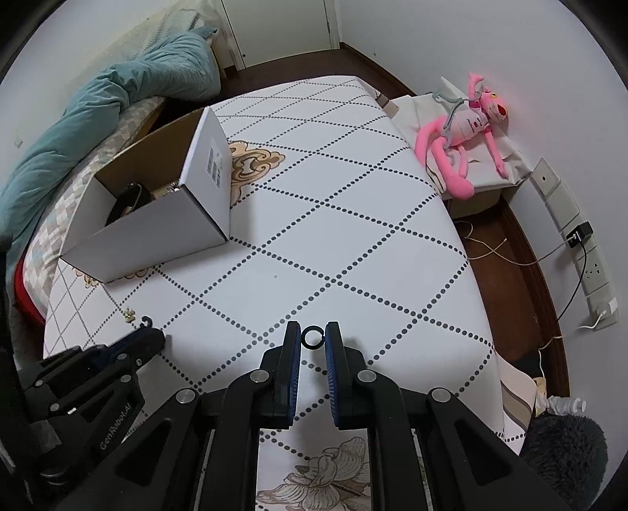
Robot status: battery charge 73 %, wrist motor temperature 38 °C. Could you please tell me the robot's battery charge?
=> The battery charge is 73 %.
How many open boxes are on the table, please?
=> There is one open box on the table.
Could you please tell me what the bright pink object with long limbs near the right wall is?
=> It is a pink plush toy.
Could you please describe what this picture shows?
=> A black gripper holds a small dark ring above a table with a white diamond-patterned cover and an open box on it, with a bed, a pink toy and wall sockets in the background.
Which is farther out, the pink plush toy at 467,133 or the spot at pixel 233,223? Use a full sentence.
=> Comparing the pink plush toy at 467,133 with the spot at pixel 233,223, the object at greater depth is the pink plush toy at 467,133.
